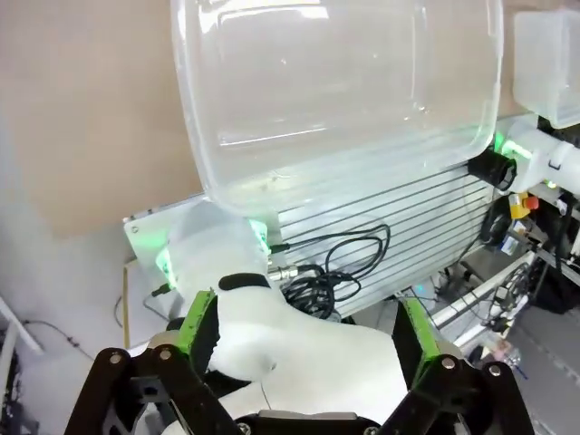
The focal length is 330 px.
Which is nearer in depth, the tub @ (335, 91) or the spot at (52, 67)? the spot at (52, 67)
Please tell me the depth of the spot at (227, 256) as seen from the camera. ~0.420 m
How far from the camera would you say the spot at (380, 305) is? ~0.822 m
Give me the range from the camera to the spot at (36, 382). ~1.341 m
